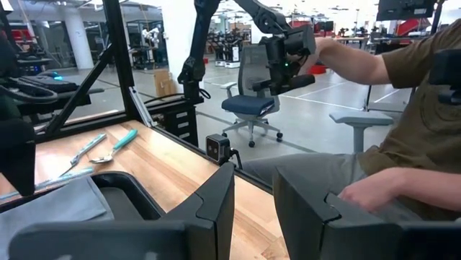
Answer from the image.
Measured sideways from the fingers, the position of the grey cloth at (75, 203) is 237 millimeters left.
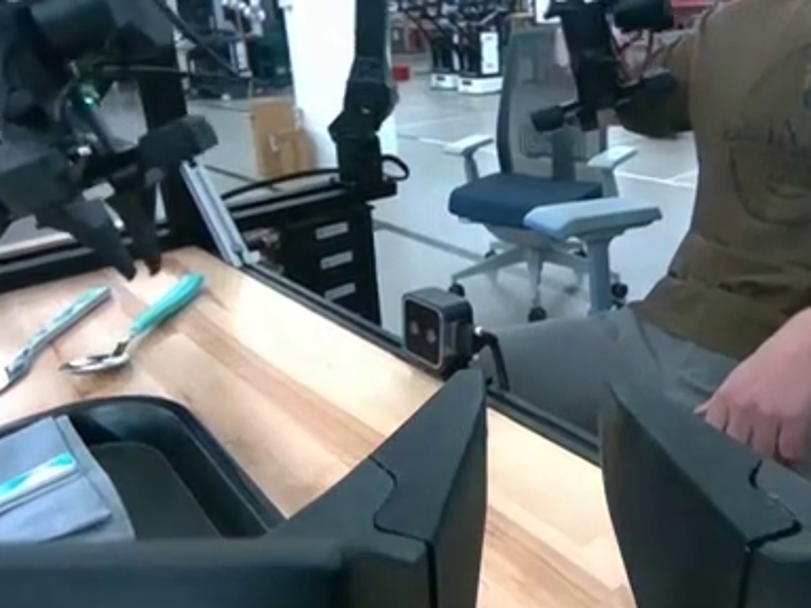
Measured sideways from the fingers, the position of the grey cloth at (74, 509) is 201 millimeters left.
